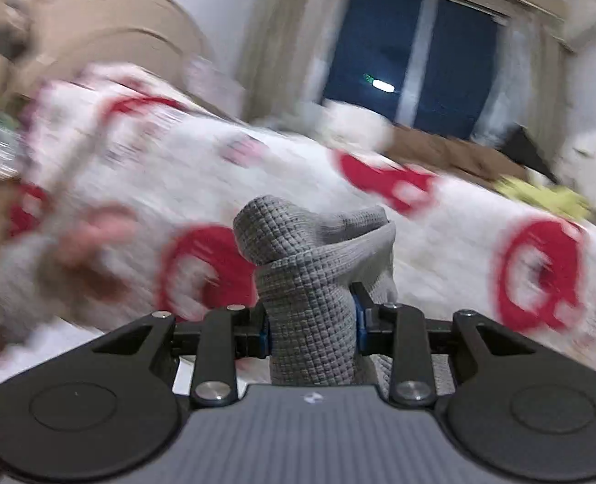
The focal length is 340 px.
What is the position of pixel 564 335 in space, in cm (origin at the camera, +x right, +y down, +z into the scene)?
(50.2, 19.2, 48.3)

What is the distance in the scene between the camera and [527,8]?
5.820 ft

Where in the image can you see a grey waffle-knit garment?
[289, 239]

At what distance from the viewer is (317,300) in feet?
0.363

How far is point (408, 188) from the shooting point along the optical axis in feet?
1.782

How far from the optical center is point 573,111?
1.710m

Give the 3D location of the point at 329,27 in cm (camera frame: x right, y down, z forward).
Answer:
(23.9, -166.6, 226.9)

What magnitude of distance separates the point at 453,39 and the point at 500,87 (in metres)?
0.557

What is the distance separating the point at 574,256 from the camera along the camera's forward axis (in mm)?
478

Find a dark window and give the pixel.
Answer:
(412, 66)

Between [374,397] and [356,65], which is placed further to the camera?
[356,65]

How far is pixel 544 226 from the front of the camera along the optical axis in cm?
49.2

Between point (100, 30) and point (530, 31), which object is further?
point (530, 31)

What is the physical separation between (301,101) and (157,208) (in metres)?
2.068

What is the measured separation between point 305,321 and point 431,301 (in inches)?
18.27

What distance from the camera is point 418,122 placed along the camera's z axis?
2.364 m

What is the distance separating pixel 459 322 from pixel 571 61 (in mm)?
2957

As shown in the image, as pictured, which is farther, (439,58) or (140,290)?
(439,58)

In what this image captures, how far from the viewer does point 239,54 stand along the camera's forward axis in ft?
6.543
